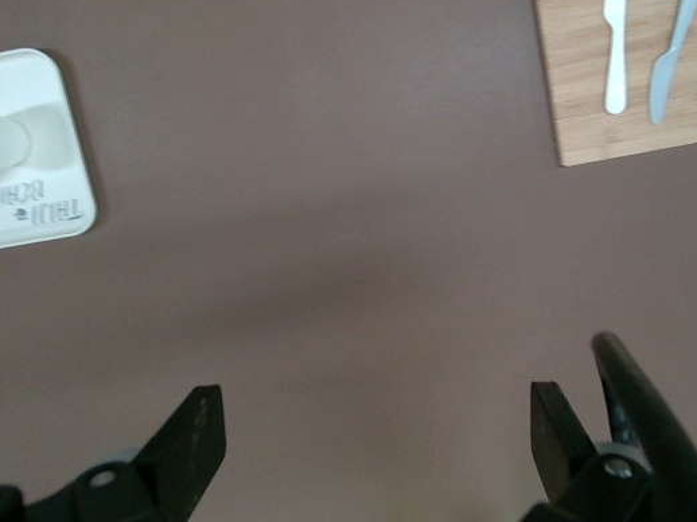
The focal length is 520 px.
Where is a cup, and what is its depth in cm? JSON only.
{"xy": [2, 137], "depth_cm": 56.5}
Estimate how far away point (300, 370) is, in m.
0.650
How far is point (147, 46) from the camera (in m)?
0.592
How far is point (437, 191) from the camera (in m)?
0.612
